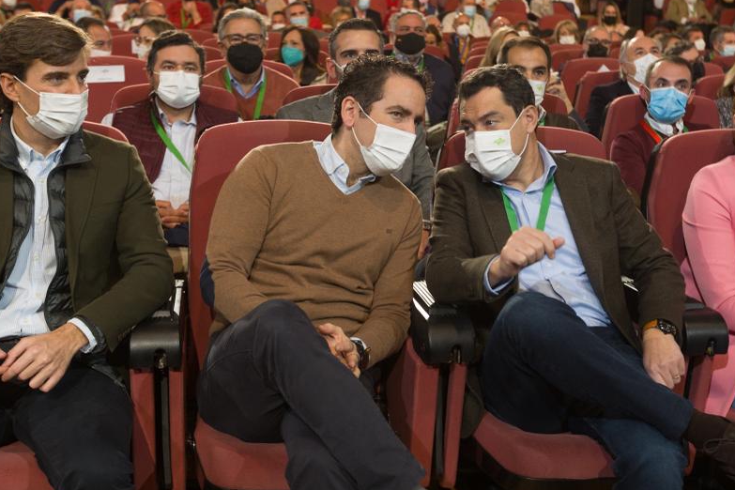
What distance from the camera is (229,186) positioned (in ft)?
6.14

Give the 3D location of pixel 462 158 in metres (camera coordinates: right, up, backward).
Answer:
(0.24, 0.22, -2.23)

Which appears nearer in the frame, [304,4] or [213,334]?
[213,334]

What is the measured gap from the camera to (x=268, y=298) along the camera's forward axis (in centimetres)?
179

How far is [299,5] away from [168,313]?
556 centimetres

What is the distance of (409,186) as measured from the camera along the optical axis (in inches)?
108

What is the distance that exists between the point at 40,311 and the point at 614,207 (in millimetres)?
1276

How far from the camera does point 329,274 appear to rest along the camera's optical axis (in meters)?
1.87

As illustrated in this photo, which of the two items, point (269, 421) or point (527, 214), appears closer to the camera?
point (269, 421)

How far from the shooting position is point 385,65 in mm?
1931

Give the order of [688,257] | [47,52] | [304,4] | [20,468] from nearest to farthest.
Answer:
[20,468] < [47,52] < [688,257] < [304,4]

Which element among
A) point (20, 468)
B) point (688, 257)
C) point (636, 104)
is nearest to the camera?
point (20, 468)

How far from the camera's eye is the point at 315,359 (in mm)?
1547

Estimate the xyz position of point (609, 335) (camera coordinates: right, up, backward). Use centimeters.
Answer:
(53, -20, -197)

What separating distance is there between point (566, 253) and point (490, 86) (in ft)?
1.38

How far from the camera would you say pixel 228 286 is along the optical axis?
5.80 ft

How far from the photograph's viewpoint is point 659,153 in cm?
227

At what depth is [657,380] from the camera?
70.3 inches

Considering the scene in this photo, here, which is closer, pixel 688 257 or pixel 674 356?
pixel 674 356

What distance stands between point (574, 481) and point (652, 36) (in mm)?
7278

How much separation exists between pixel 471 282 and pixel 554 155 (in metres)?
0.48

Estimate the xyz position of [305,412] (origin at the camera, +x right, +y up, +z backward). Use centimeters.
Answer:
(-11, -29, -154)

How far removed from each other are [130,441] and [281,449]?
0.93 feet
